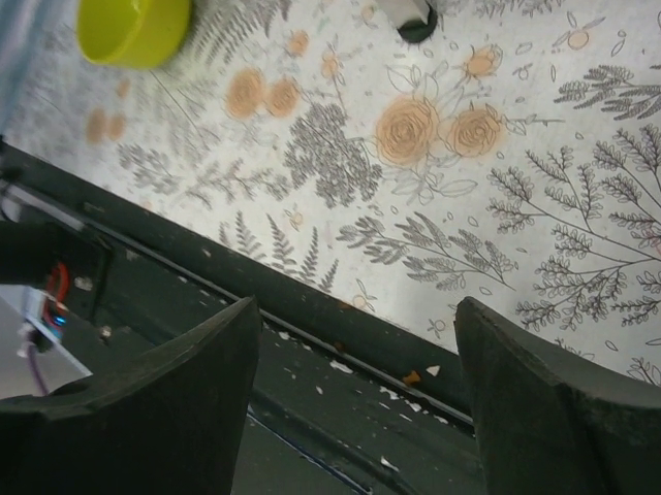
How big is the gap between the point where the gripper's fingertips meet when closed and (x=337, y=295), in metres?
0.13

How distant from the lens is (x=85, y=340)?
0.43 meters

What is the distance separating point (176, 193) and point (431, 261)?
236 millimetres

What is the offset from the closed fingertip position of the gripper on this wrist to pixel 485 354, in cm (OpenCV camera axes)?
(3.1, 0.7, -3.8)

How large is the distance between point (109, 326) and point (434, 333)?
307mm

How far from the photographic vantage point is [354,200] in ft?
0.91

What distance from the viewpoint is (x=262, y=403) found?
0.981 feet

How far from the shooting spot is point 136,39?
1.158 feet

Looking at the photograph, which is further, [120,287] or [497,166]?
[120,287]

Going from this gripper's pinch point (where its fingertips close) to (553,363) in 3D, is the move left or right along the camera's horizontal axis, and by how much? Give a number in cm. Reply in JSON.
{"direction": "right", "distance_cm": 3.5}

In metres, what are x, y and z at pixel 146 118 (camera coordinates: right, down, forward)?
(-0.167, -0.118, 0.419)

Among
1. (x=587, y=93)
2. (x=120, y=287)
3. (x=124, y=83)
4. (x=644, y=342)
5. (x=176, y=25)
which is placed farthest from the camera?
(x=124, y=83)

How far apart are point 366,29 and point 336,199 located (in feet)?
0.36

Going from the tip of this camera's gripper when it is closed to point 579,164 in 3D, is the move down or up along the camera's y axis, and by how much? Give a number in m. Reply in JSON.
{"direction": "up", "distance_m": 0.059}

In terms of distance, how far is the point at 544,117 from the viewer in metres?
0.21

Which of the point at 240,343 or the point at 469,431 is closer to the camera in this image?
the point at 240,343

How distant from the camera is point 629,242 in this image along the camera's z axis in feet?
0.62

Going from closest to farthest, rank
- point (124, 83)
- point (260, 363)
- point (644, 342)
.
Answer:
point (644, 342), point (260, 363), point (124, 83)

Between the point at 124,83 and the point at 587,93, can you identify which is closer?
the point at 587,93

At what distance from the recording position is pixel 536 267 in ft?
0.69

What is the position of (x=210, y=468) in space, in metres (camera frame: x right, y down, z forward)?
(-0.027, 0.050, 0.102)

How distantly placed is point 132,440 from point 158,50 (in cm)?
38.0

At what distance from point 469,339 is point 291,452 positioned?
0.626 feet

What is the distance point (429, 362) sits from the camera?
241mm

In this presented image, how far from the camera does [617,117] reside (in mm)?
196

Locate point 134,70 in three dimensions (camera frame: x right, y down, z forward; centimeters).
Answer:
(-18.6, -16.9, 43.9)

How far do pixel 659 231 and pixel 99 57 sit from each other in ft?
1.41
